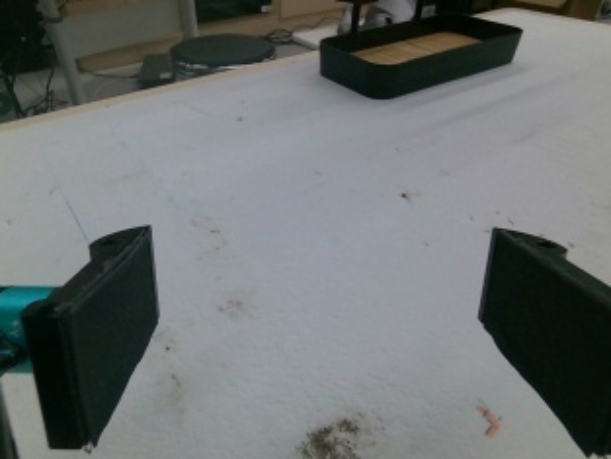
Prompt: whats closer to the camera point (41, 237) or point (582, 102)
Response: Pretty sure it's point (41, 237).

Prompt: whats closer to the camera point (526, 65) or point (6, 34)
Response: Pretty sure it's point (526, 65).

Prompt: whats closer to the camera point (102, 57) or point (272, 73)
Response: Pretty sure it's point (272, 73).

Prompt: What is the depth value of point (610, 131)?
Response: 33.3 cm.

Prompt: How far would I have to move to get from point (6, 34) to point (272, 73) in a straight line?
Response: 237.4 cm or so.

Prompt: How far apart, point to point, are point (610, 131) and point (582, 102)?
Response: Approximately 5.4 cm.

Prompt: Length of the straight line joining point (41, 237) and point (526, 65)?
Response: Roughly 47.0 cm.

